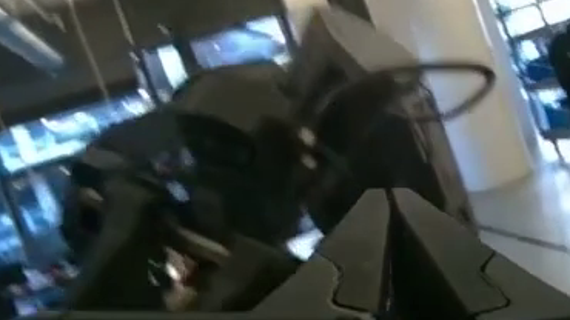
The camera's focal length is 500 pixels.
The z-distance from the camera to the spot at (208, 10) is 4.7 m.
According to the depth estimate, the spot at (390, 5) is 4.5 m from the camera.
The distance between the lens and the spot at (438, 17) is 4.3 m.
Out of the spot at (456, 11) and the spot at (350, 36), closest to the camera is the spot at (350, 36).
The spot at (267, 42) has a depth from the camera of 4.7 m.
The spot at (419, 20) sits 4.4 m from the camera.
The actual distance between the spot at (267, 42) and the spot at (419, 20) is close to 1.4 m.
